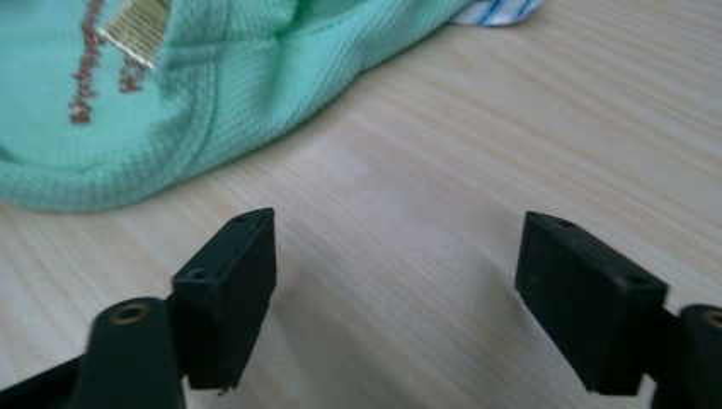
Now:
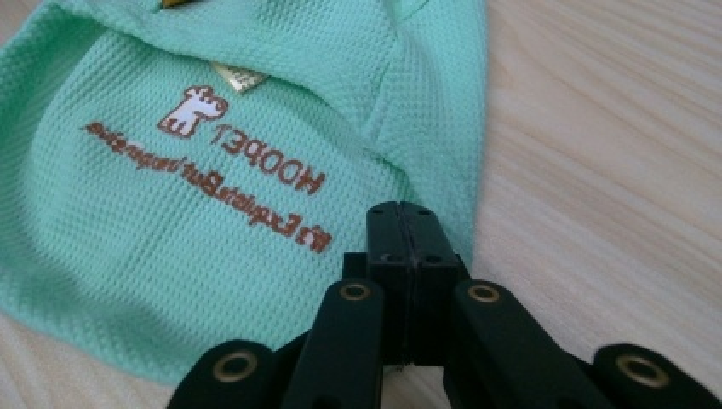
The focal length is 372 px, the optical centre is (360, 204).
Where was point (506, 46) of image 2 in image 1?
[461, 39]
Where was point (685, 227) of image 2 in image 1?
[625, 184]
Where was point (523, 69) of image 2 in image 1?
[477, 57]
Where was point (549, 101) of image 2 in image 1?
[501, 83]
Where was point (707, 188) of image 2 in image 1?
[640, 151]
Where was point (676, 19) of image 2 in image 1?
[602, 19]
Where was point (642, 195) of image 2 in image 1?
[587, 158]
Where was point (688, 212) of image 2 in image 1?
[626, 171]
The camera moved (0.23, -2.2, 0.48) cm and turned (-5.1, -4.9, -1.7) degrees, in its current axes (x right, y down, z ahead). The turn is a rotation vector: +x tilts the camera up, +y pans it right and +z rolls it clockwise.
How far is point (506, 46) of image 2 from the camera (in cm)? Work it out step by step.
Match in image 1: (461, 39)
Lens distortion: small
Without the rotation = (461, 39) rotated by (5.1, 4.9, 1.7) degrees = (507, -4)
Parallax in y = -4 - 46 = -50 px
Pixels from centre = -4 - 204 = -208 px
Depth = (focal length * move down - pixels from centre * move ahead) / parallax = (372 * (-2.2) - (-208) * 0.48) / (-50) = (-818.4 - (-99.84)) / (-50) = -718.56 / (-50) = 14.4 cm
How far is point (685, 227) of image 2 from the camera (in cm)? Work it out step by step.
Match in image 1: (625, 184)
Lens distortion: small
Without the rotation = (625, 184) rotated by (5.1, 4.9, 1.7) degrees = (680, 157)
Parallax in y = 157 - 227 = -70 px
Pixels from centre = 157 - 204 = -47 px
Depth = (focal length * move down - pixels from centre * move ahead) / parallax = (372 * (-2.2) - (-47) * 0.48) / (-70) = (-818.4 - (-22.56)) / (-70) = -795.84 / (-70) = 11.4 cm
